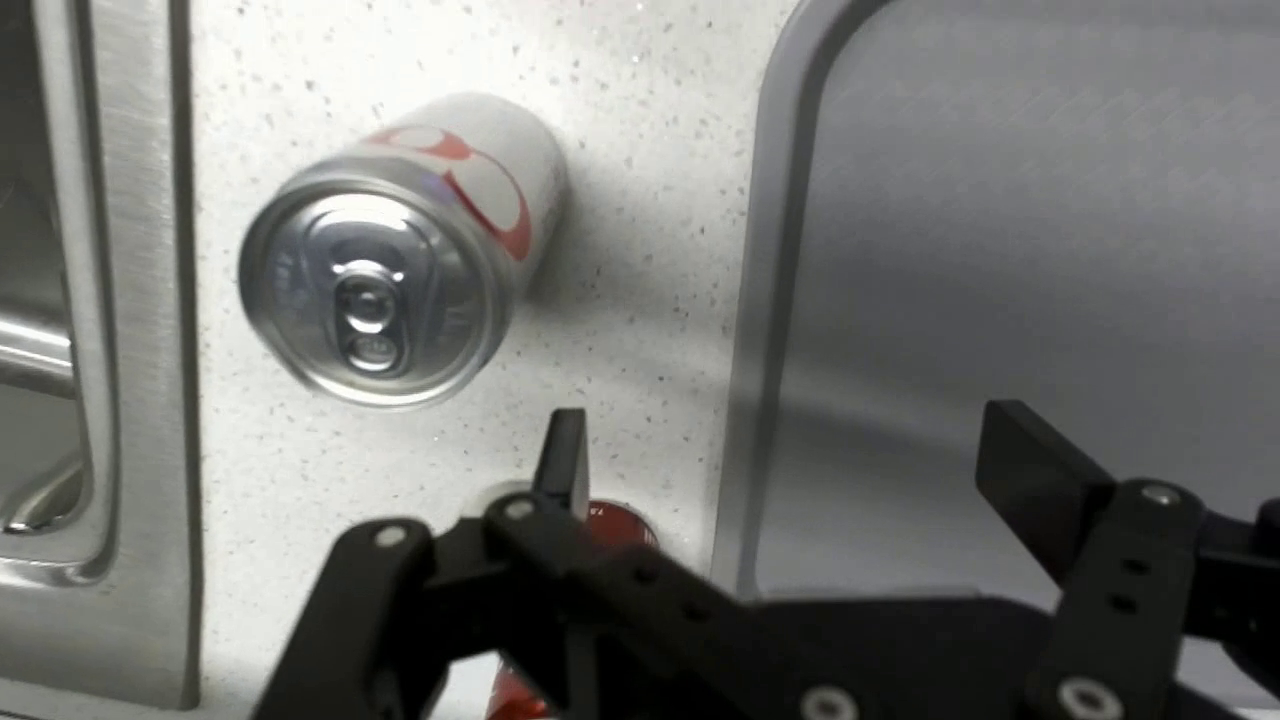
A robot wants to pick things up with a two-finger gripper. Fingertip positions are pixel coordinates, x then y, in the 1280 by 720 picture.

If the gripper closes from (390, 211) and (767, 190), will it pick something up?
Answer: No

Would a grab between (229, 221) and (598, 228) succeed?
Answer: Yes

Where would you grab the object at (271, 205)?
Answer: [[281, 132], [533, 355]]

